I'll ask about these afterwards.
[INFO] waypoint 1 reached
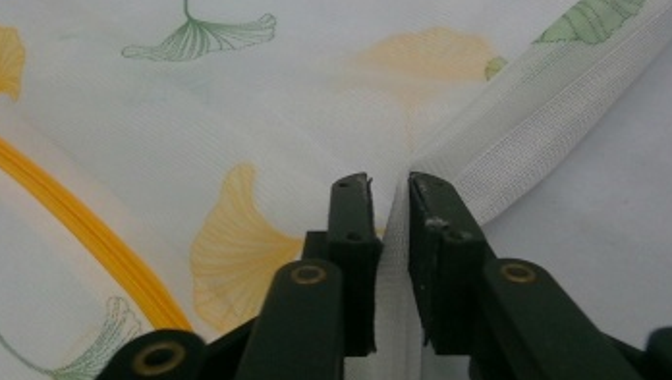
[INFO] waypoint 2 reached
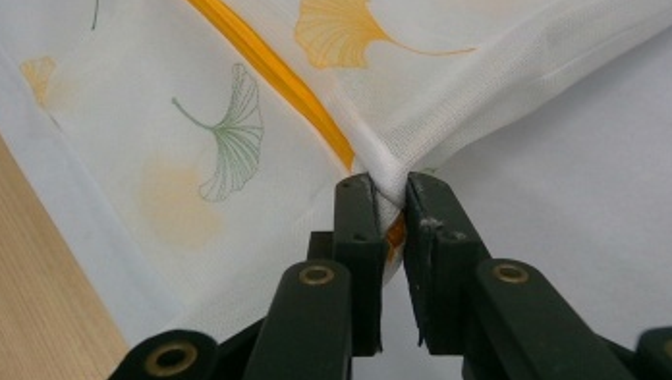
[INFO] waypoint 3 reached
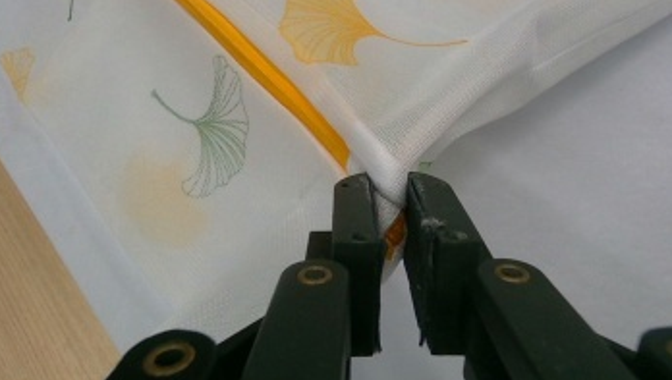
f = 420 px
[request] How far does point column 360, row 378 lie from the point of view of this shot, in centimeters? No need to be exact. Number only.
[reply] 14
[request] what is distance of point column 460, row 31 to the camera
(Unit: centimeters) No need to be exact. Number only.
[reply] 17
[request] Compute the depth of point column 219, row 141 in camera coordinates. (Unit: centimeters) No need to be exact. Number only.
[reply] 18
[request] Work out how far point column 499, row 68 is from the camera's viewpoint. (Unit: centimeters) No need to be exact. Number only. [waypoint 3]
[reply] 12
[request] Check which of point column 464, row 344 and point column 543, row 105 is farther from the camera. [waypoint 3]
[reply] point column 543, row 105
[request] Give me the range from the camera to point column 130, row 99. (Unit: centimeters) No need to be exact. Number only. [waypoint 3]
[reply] 21
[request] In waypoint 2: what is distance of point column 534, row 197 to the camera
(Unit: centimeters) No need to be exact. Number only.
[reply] 15
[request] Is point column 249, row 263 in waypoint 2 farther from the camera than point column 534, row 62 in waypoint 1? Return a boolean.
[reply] true
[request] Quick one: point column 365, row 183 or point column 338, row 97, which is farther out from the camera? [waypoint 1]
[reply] point column 338, row 97
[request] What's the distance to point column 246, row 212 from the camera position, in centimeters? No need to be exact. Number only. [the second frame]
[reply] 17
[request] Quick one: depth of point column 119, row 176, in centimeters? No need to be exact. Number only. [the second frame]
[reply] 20
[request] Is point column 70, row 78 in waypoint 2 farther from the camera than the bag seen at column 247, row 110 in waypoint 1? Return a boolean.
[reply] true
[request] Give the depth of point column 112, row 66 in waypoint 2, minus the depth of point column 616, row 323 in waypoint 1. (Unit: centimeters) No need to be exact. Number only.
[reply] 12
